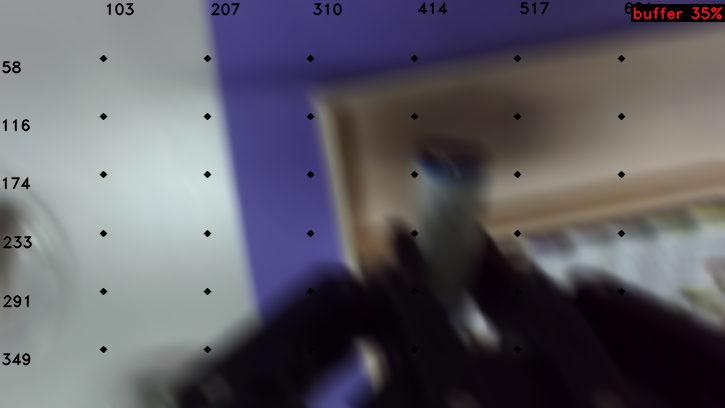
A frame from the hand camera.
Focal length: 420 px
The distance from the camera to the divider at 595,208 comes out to two hundred thirty-four millimetres.
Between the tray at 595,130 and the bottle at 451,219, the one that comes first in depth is the bottle.
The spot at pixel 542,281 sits one hundred twenty-three millimetres from the camera.
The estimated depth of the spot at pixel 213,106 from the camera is two hundred twelve millimetres.
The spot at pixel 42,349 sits two hundred forty-seven millimetres from the camera.
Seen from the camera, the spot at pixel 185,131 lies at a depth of two hundred fourteen millimetres.
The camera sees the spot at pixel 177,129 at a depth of two hundred fourteen millimetres.
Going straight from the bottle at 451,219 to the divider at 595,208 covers one hundred forty millimetres.
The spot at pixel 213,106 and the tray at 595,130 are two hundred seven millimetres apart.
